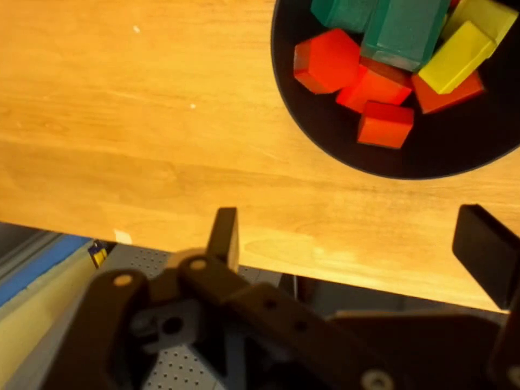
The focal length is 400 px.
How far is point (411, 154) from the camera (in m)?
0.288
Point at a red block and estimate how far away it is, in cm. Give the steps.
Position in the image: (327, 54)
Opposite edges: (316, 36), (338, 89)
Size in pixels = √((338 - 316)² + (89 - 36)²) = 57 px
True size ≈ 3.7 cm
Depth = focal length · true size / size in pixels = 400 · 3.7 / 57 = 26.0 cm
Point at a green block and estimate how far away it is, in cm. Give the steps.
Position in the image: (407, 20)
Opposite edges: (372, 17), (437, 38)
Size in pixels = √((437 - 372)² + (38 - 17)²) = 68 px
True size ≈ 4.0 cm
Depth = focal length · true size / size in pixels = 400 · 4.0 / 68 = 23.5 cm
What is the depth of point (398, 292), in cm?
44.3
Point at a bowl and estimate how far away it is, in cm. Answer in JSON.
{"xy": [465, 136], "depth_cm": 27.5}
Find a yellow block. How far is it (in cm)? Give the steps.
Position in the image: (469, 46)
Opposite edges: (442, 45), (471, 73)
Size in pixels = √((471 - 442)² + (73 - 45)²) = 40 px
True size ≈ 2.5 cm
Depth = focal length · true size / size in pixels = 400 · 2.5 / 40 = 25.0 cm
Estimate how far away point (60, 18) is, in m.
0.355
